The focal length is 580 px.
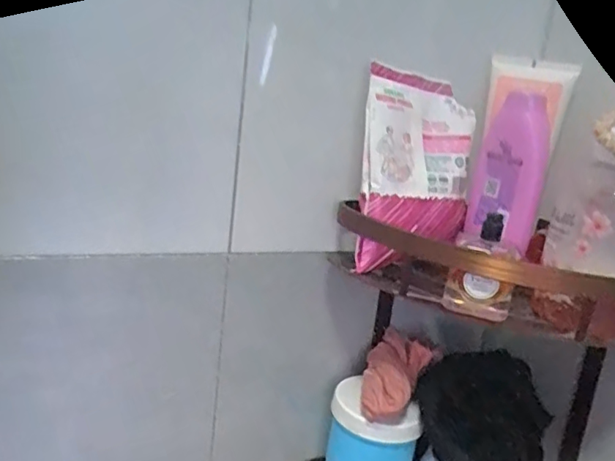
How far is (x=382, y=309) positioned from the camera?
58.2 centimetres

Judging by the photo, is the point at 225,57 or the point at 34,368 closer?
the point at 225,57

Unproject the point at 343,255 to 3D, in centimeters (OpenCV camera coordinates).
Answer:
(3.4, 2.3, 54.1)

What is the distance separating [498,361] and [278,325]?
20.1 centimetres

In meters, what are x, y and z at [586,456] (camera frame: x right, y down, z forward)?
(0.258, 0.208, 0.537)

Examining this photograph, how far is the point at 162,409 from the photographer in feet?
1.717

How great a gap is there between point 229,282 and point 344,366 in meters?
0.163

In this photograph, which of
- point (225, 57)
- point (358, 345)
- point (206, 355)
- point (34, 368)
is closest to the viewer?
point (225, 57)

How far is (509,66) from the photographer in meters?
0.537

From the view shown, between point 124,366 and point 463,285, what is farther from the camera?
point 124,366

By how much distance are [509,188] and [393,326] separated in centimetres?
19.3

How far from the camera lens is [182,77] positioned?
348mm

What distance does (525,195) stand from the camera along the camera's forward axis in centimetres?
47.8

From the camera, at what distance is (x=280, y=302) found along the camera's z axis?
0.531 metres

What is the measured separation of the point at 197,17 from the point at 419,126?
0.249 meters

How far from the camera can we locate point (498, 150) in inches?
19.13

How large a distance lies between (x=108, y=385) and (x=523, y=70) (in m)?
0.463

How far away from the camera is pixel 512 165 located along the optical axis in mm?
481

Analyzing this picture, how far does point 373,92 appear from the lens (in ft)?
1.582

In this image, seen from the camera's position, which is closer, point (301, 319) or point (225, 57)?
point (225, 57)

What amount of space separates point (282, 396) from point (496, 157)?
30.1 centimetres

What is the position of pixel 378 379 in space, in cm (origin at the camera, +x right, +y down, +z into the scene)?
(6.2, 13.1, 51.3)

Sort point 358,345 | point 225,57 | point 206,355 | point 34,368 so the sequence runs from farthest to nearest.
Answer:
point 358,345 → point 206,355 → point 34,368 → point 225,57
